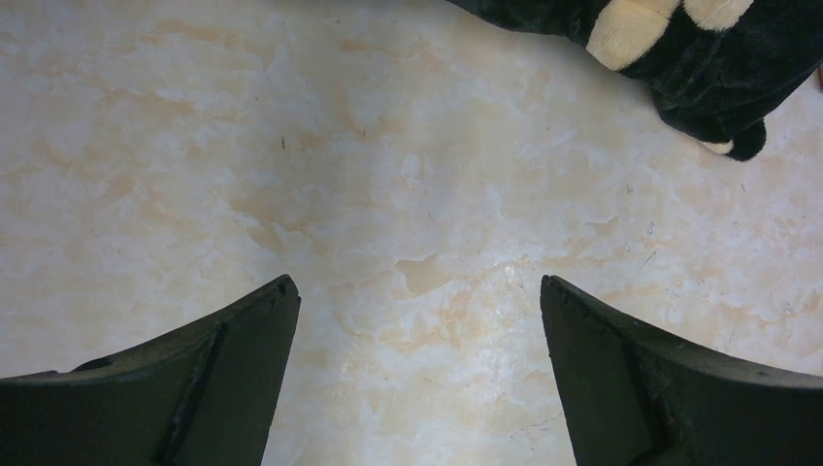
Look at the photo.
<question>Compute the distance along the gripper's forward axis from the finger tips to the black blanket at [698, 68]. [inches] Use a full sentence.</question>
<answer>Looking down the gripper's axis, the fingertips are behind the black blanket at [698, 68] by 6.0 in.</answer>
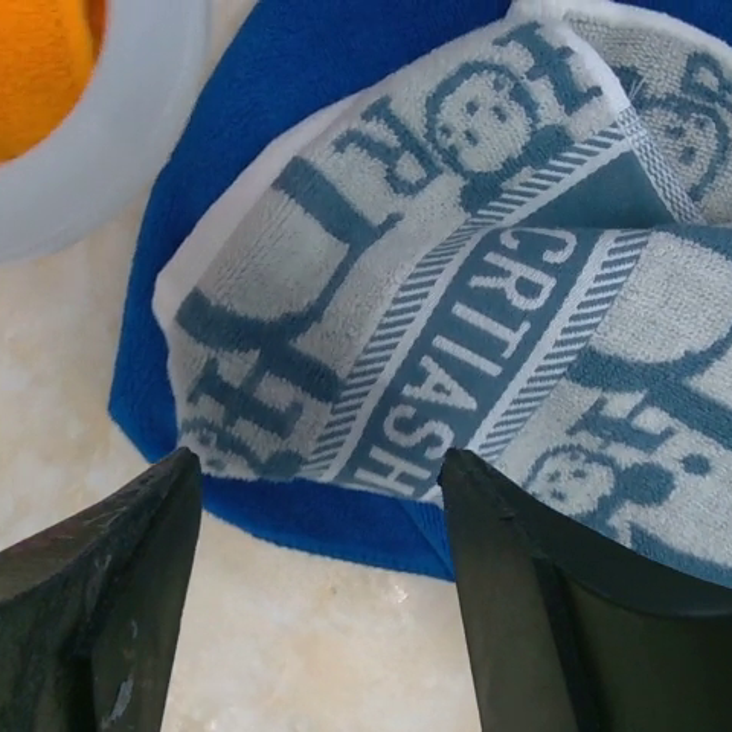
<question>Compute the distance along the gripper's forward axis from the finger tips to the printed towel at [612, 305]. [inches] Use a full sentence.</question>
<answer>Looking down the gripper's axis, the fingertips are behind the printed towel at [612, 305] by 1.1 in.</answer>
